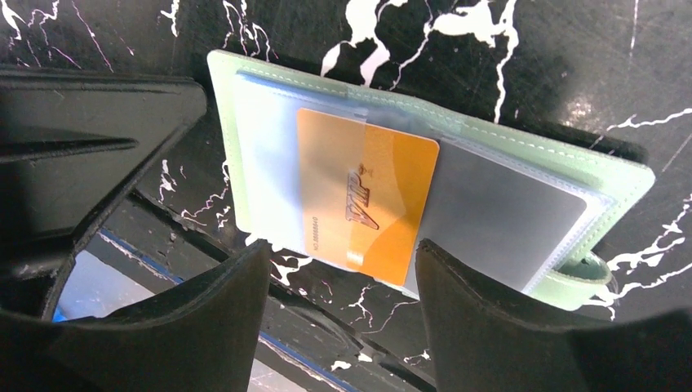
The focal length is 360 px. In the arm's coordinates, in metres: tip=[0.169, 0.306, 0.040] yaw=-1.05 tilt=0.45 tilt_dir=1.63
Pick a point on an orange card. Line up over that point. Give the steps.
Orange card: at (362, 196)
Going straight down, the gripper lands at: (355, 221)
Offset right in the picture ≈ 0.003 m
Offset up in the picture ≈ 0.015 m
Picture right, in the arm's axes = (cos(yaw), sin(yaw)) = (cos(-1.05), sin(-1.05)) = (0.498, -0.867)
Picture up, in the arm's axes = (-sin(yaw), cos(yaw)) = (0.867, 0.498)
Move = offset right * picture right + offset up * picture up = 0.003 * (0.498, -0.867) + 0.015 * (0.867, 0.498) = (0.014, 0.005) m
Target = tip + move = (0.169, 0.306) + (0.014, 0.005) = (0.183, 0.311) m
Length of the move = sqrt(0.014^2 + 0.005^2) = 0.015 m
Lined up before the move (within 0.02 m)? 0.015 < 0.02, so yes
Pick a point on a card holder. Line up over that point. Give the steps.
Card holder: at (628, 175)
Going straight down, the gripper lands at: (355, 221)
Offset right in the picture ≈ 0.089 m
Offset up in the picture ≈ 0.046 m
Picture right, in the arm's axes = (cos(yaw), sin(yaw)) = (cos(-1.05), sin(-1.05)) = (0.498, -0.867)
Picture up, in the arm's axes = (-sin(yaw), cos(yaw)) = (0.867, 0.498)
Move = offset right * picture right + offset up * picture up = 0.089 * (0.498, -0.867) + 0.046 * (0.867, 0.498) = (0.084, -0.054) m
Target = tip + move = (0.169, 0.306) + (0.084, -0.054) = (0.253, 0.252) m
Length of the move = sqrt(0.084^2 + (-0.054)^2) = 0.100 m
Lined up before the move (within 0.02 m)? 0.100 >= 0.02, so no
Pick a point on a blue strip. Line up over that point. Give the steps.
Blue strip: at (299, 358)
Going straight down, the gripper lands at: (355, 221)
Offset right in the picture ≈ -0.056 m
Offset up in the picture ≈ -0.196 m
Picture right, in the arm's axes = (cos(yaw), sin(yaw)) = (cos(-1.05), sin(-1.05)) = (0.498, -0.867)
Picture up, in the arm's axes = (-sin(yaw), cos(yaw)) = (0.867, 0.498)
Move = offset right * picture right + offset up * picture up = -0.056 * (0.498, -0.867) + (-0.196) * (0.867, 0.498) = (-0.198, -0.049) m
Target = tip + move = (0.169, 0.306) + (-0.198, -0.049) = (-0.029, 0.257) m
Length of the move = sqrt((-0.198)^2 + (-0.049)^2) = 0.204 m
Lined up before the move (within 0.02 m)? 0.204 >= 0.02, so no
